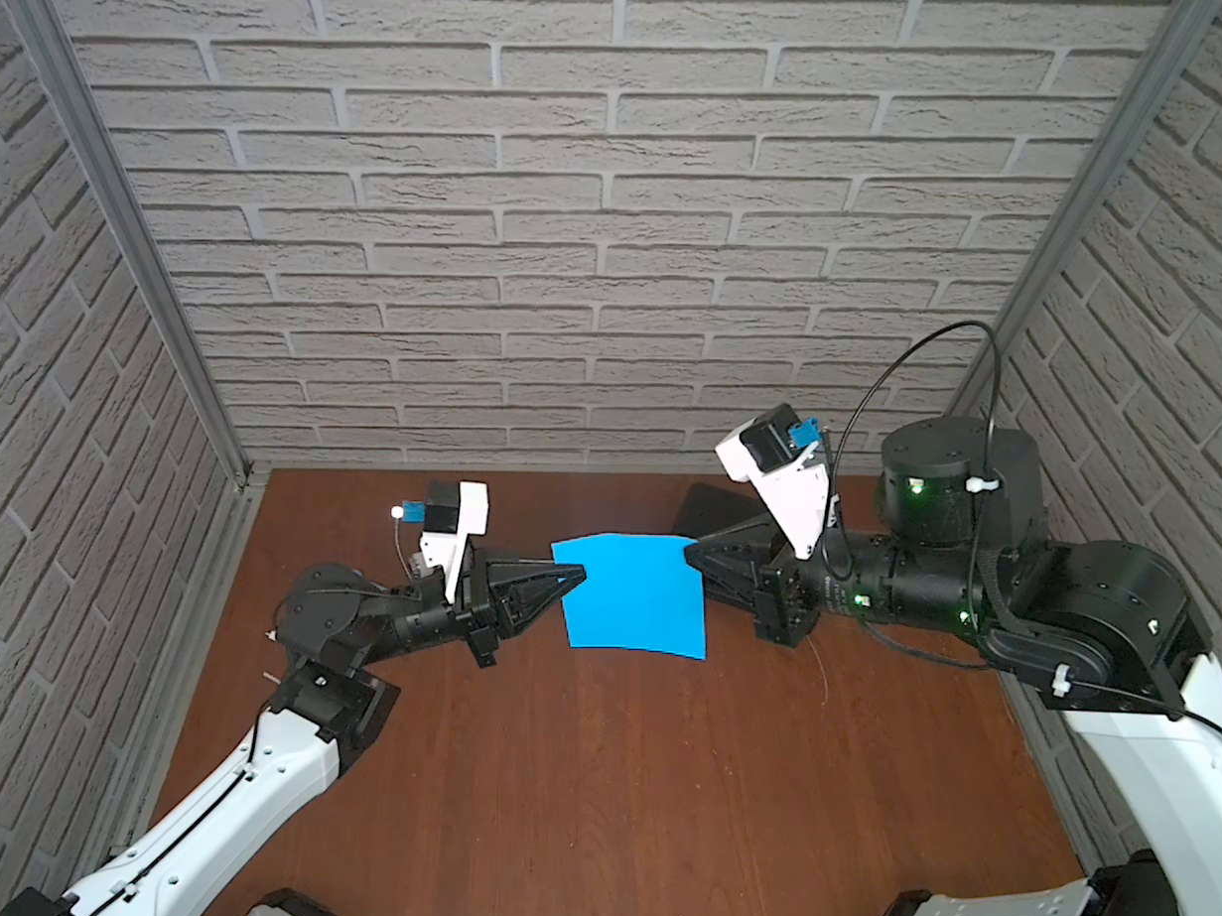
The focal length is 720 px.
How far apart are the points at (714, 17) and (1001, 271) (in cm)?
53.3
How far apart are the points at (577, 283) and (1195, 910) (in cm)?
88.6
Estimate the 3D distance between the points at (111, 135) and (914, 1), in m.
0.91
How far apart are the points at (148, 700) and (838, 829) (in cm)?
92.6
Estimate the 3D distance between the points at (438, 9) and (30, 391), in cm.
58.8
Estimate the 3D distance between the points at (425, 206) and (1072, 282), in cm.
84.1
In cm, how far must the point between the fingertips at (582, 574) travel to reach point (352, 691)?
20.6
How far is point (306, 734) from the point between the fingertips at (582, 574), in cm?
24.4
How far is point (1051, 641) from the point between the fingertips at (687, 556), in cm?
24.5
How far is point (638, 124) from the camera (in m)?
0.84
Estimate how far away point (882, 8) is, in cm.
75.2
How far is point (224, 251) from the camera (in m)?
0.97
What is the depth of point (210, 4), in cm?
75.1
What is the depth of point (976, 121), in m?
0.84
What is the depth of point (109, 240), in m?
0.91
